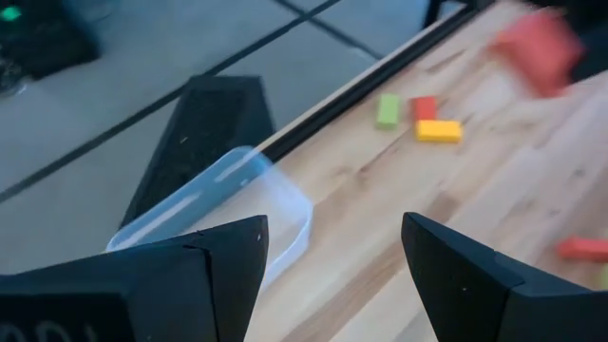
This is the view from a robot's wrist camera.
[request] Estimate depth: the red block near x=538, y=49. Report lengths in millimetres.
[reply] 230 mm
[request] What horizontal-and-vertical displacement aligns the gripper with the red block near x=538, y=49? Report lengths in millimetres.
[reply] 164 mm to the right, then 65 mm up
